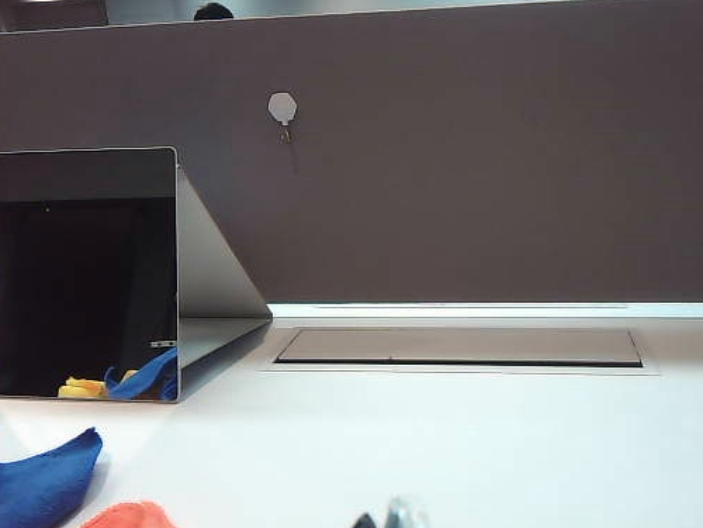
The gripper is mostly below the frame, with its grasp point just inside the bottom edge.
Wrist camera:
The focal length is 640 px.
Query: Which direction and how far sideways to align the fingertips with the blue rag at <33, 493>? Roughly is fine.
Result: Best guess: 27cm to the left.
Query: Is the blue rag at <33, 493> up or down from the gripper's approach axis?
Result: It's down in the gripper's frame.
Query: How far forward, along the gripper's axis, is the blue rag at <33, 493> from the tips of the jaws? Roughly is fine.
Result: About 22cm.
